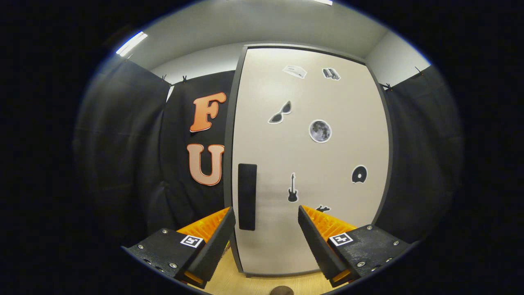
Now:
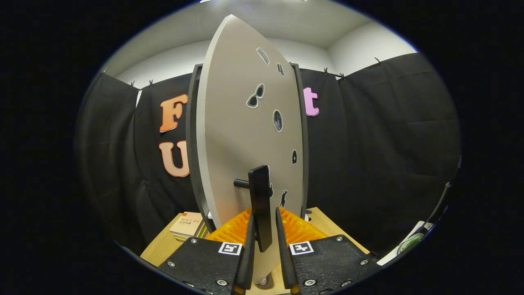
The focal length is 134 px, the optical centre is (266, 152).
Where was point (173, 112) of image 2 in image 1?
[207, 111]
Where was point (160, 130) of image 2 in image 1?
[191, 129]
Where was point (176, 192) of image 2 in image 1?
[198, 200]
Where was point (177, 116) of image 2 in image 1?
[212, 116]
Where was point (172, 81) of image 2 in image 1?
[209, 78]
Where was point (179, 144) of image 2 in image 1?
[211, 148]
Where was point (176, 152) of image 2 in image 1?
[206, 156]
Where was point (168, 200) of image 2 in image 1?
[188, 206]
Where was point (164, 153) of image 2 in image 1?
[192, 155]
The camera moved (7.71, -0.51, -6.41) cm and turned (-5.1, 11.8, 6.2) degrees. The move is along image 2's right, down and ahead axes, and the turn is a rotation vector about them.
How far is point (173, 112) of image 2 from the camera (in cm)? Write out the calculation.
In image 1: (207, 111)
Lens distortion: too large to triangulate
Depth by eye: about 71.6 cm
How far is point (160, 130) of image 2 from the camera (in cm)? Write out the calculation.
In image 1: (191, 129)
Lens distortion: too large to triangulate
Depth by eye: about 71.5 cm
